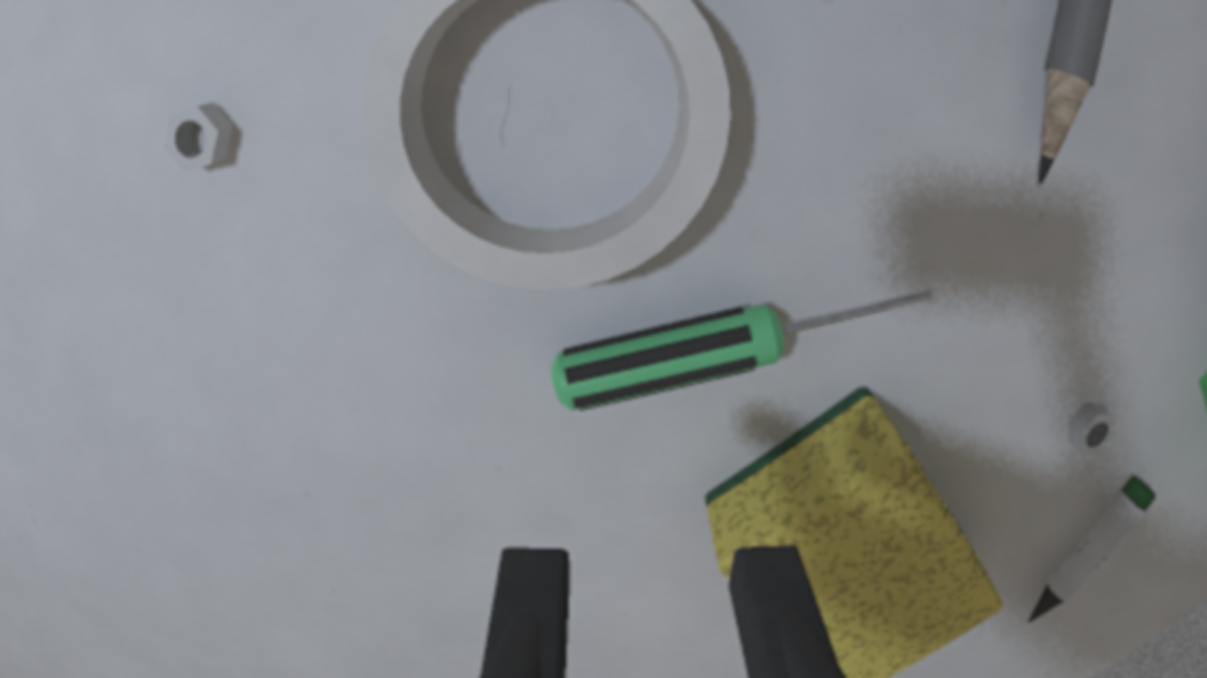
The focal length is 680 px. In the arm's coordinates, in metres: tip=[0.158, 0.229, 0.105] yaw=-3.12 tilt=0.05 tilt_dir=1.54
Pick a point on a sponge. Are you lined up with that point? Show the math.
Sponge: at (860, 538)
Going straight down, the gripper lands at: (625, 294)
Error right in the image ≈ 0.081 m
Error up in the image ≈ -0.069 m
Image right, in the arm's axes = (cos(yaw), sin(yaw)) = (cos(-3.12), sin(-3.12)) = (-1.000, -0.022)
Image up, in the arm's axes = (-sin(yaw), cos(yaw)) = (0.022, -1.000)
Move = error right × image right + error up × image up = 0.081 × (-1.000, -0.022) + (-0.069) × (0.022, -1.000) = (-0.083, 0.067) m
Target = tip + move = (0.158, 0.229) + (-0.083, 0.067) = (0.075, 0.296) m
Length of the move = √((-0.083)² + 0.067²) = 0.107 m
Lined up (within 0.02 m)? 0.107 ≥ 0.02, so no
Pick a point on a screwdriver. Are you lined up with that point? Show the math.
Screwdriver: at (685, 352)
Going straight down, the gripper lands at: (625, 294)
Error right in the image ≈ 0.018 m
Error up in the image ≈ -0.010 m
Image right, in the arm's axes = (cos(yaw), sin(yaw)) = (cos(-3.12), sin(-3.12)) = (-1.000, -0.022)
Image up, in the arm's axes = (-sin(yaw), cos(yaw)) = (0.022, -1.000)
Move = error right × image right + error up × image up = 0.018 × (-1.000, -0.022) + (-0.010) × (0.022, -1.000) = (-0.018, 0.010) m
Target = tip + move = (0.158, 0.229) + (-0.018, 0.010) = (0.140, 0.239) m
Length of the move = √((-0.018)² + 0.010²) = 0.021 m
Lined up (within 0.02 m)? 0.021 ≥ 0.02, so no
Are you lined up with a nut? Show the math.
Nut: at (1097, 436)
Going straight down, the gripper lands at: (625, 294)
Error right in the image ≈ 0.208 m
Error up in the image ≈ -0.055 m
Image right, in the arm's axes = (cos(yaw), sin(yaw)) = (cos(-3.12), sin(-3.12)) = (-1.000, -0.022)
Image up, in the arm's axes = (-sin(yaw), cos(yaw)) = (0.022, -1.000)
Move = error right × image right + error up × image up = 0.208 × (-1.000, -0.022) + (-0.055) × (0.022, -1.000) = (-0.209, 0.050) m
Target = tip + move = (0.158, 0.229) + (-0.209, 0.050) = (-0.051, 0.279) m
Length of the move = √((-0.209)² + 0.050²) = 0.215 m
Lined up (within 0.02 m)? 0.215 ≥ 0.02, so no
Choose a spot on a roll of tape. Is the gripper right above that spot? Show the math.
Roll of tape: at (493, 235)
Going straight down, the gripper lands at: (625, 294)
Error right in the image ≈ -0.038 m
Error up in the image ≈ 0.025 m
Image right, in the arm's axes = (cos(yaw), sin(yaw)) = (cos(-3.12), sin(-3.12)) = (-1.000, -0.022)
Image up, in the arm's axes = (-sin(yaw), cos(yaw)) = (0.022, -1.000)
Move = error right × image right + error up × image up = -0.038 × (-1.000, -0.022) + 0.025 × (0.022, -1.000) = (0.039, -0.024) m
Target = tip + move = (0.158, 0.229) + (0.039, -0.024) = (0.197, 0.205) m
Length of the move = √(0.039² + (-0.024)²) = 0.046 m
Lined up (within 0.02 m)? 0.046 ≥ 0.02, so no
